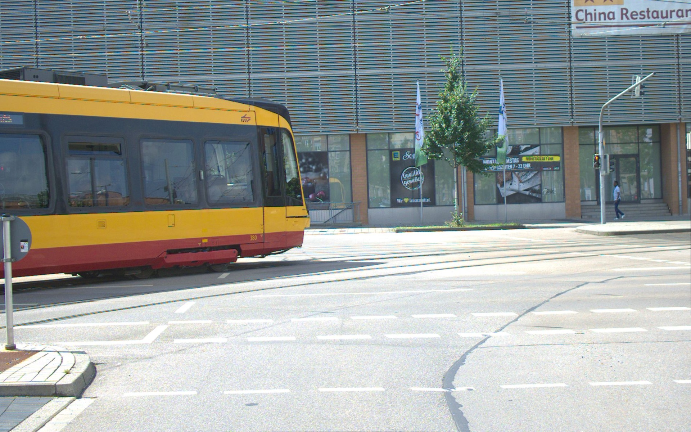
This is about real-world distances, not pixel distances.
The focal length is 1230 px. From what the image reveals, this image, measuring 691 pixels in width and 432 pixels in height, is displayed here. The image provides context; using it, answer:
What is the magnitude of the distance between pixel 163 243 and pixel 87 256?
177 centimetres

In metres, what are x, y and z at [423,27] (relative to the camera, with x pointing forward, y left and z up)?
(61.67, -4.00, 9.17)

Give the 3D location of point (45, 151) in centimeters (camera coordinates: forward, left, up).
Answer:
(2239, 541, 109)

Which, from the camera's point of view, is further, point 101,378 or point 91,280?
point 91,280

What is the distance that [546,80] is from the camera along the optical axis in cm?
6141

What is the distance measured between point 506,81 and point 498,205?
618 centimetres

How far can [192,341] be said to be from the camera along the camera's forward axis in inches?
480

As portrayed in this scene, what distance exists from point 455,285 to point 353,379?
875cm

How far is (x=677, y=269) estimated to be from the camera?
67.8ft

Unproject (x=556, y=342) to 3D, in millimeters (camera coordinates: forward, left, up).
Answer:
(11747, -2034, -1243)

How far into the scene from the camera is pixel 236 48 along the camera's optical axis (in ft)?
204

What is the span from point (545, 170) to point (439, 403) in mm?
54255

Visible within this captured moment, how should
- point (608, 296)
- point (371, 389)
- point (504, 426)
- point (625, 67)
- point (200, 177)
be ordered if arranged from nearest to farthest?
point (504, 426), point (371, 389), point (608, 296), point (200, 177), point (625, 67)

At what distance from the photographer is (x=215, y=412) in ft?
27.5

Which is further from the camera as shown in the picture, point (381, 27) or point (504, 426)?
point (381, 27)

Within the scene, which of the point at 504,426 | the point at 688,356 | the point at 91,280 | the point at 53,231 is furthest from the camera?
the point at 91,280

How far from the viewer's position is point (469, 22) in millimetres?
61498

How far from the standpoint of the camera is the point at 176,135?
21865 millimetres

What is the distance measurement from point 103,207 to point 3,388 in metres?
11.5

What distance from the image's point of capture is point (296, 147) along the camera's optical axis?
25098mm

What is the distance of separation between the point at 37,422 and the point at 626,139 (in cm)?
5866

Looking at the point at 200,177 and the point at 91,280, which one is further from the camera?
the point at 200,177

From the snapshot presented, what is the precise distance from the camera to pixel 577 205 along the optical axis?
62.0 meters
